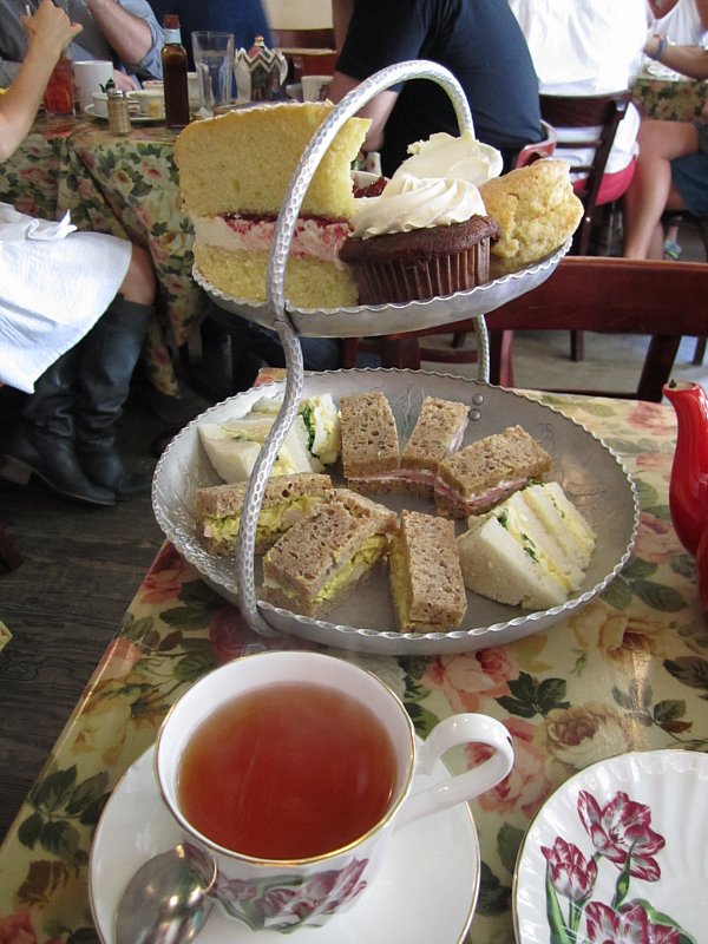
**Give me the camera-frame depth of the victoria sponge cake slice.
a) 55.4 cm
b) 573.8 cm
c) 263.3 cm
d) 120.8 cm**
a

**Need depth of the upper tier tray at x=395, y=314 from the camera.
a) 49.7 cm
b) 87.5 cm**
a

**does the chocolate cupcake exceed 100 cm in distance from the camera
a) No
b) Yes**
a

